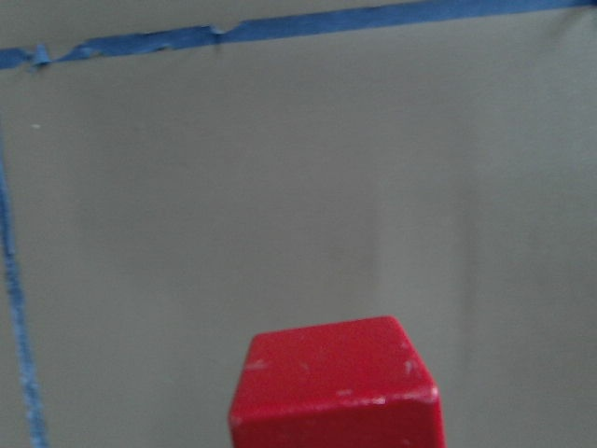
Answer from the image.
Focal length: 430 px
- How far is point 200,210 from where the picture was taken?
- 8.8 in.
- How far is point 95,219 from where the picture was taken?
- 9.0 in.
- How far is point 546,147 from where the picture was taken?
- 8.3 in.
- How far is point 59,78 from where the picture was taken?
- 8.7 in.
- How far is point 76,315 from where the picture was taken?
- 9.2 in.
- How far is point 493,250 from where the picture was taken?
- 8.5 in.
